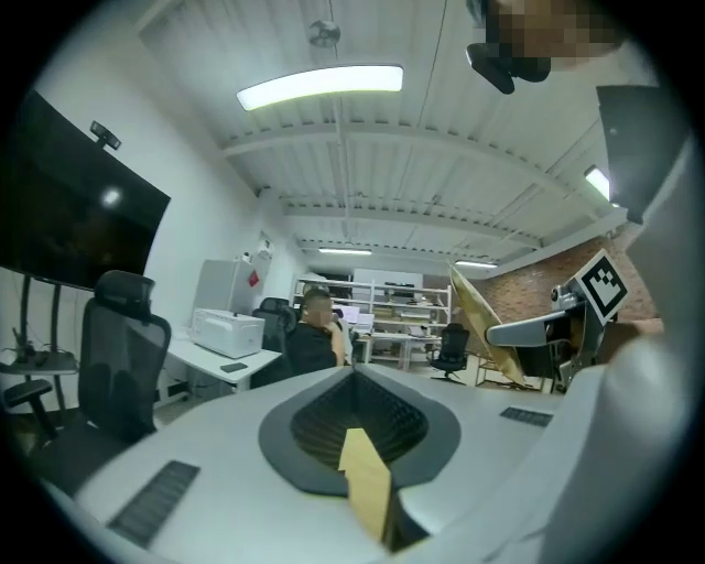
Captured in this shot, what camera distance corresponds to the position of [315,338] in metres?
1.091

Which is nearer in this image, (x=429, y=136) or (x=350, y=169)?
(x=429, y=136)

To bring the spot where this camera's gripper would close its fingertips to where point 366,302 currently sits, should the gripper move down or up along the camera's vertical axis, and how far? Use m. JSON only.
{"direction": "down", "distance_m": 0.772}

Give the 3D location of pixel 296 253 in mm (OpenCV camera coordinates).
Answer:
(-1983, -740, 5419)

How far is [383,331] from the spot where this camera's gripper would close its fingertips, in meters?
5.254

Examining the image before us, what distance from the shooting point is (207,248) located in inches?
71.75

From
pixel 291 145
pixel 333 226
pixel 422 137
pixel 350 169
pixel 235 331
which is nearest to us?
pixel 235 331

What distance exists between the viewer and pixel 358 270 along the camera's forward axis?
6.624 m

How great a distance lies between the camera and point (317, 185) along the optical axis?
297.7 centimetres

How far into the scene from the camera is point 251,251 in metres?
2.576

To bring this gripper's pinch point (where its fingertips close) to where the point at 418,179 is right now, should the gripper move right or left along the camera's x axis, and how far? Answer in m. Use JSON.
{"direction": "right", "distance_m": 1.088}

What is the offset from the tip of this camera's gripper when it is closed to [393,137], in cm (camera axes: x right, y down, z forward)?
(45.2, -171.7, 150.9)

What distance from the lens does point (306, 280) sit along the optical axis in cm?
534.4

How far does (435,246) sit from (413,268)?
139.3 cm

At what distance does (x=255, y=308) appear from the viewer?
6.999ft

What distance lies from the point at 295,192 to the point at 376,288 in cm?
362.2

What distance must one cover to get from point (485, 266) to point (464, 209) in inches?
112.86

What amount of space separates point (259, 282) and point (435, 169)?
10.698ft

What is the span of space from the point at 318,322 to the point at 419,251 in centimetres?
527.8

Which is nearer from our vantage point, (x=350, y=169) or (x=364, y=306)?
(x=350, y=169)

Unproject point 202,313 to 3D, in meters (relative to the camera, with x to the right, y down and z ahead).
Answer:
(-1.194, 0.295, 1.004)

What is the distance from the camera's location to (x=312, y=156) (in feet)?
7.526

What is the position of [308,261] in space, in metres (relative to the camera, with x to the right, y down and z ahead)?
(-1.853, -0.564, 6.470)

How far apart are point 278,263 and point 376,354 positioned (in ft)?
12.960

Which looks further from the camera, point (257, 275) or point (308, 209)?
point (308, 209)

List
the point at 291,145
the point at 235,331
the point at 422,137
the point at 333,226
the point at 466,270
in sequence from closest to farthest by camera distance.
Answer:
1. the point at 235,331
2. the point at 422,137
3. the point at 291,145
4. the point at 333,226
5. the point at 466,270

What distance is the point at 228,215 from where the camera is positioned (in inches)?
84.97
